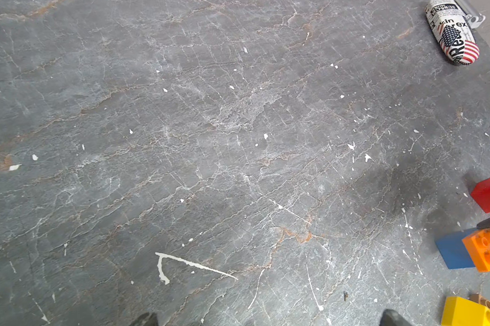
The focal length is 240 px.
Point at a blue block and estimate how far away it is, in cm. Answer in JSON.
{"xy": [450, 246], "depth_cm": 26.8}
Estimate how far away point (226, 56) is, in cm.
29.6
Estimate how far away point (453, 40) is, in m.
0.439
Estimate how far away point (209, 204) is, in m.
0.222
